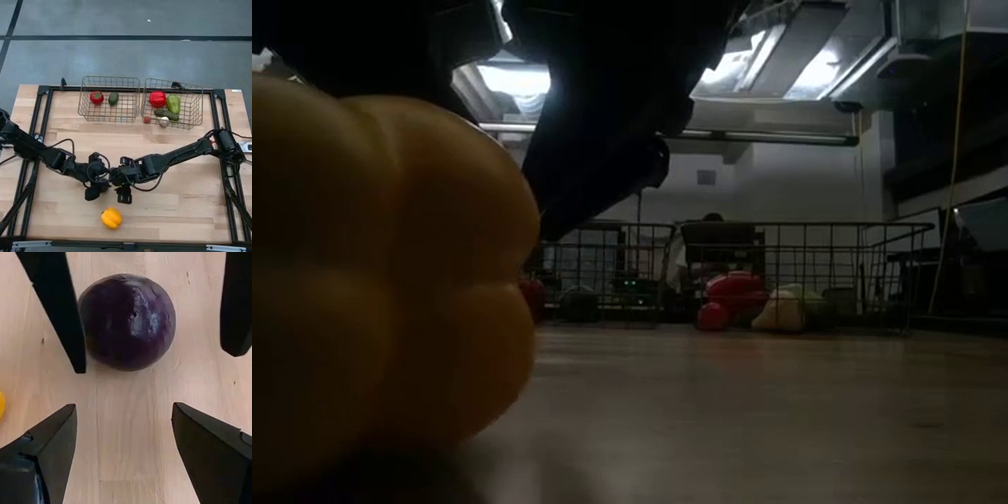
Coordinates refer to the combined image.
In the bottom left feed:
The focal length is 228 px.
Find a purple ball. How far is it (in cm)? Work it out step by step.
Pixel: (127, 319)
Endpoints: (119, 274), (139, 370)
Size in the image = √((139 - 119)² + (370 - 274)²) = 98 px
True size ≈ 6.2 cm
Depth = focal length · true size / size in the image = 228 · 6.2 / 98 = 14.4 cm
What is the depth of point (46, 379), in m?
0.188
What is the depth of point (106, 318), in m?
0.137
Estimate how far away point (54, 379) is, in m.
0.187
